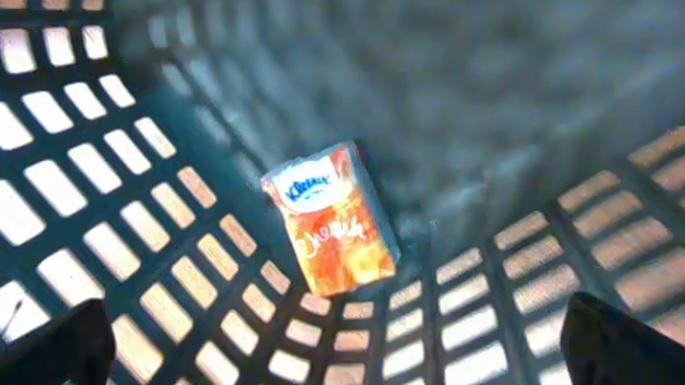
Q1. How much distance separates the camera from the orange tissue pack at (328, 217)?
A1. ~25.1 centimeters.

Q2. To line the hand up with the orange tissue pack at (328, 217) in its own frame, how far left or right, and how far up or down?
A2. 0.6 centimeters to the left; 6.7 centimeters down.

